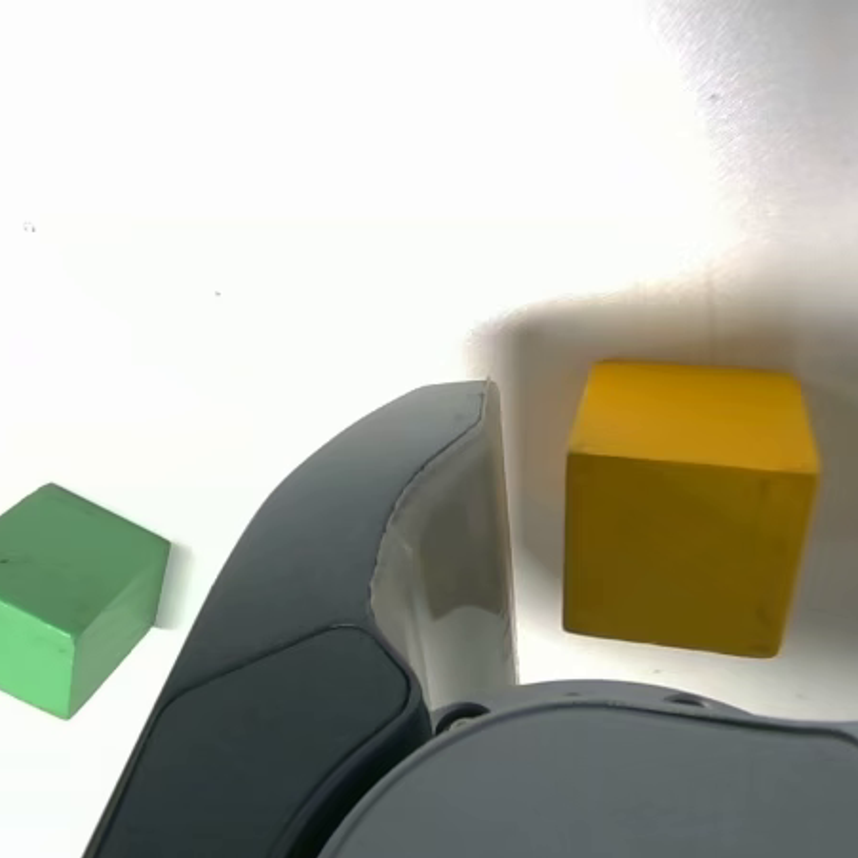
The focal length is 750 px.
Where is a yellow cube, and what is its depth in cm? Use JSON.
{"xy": [693, 461], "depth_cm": 11.9}
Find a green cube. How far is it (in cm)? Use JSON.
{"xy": [46, 598], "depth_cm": 18.9}
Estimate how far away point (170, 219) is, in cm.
16.3
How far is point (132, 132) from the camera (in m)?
0.155
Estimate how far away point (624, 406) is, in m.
0.136
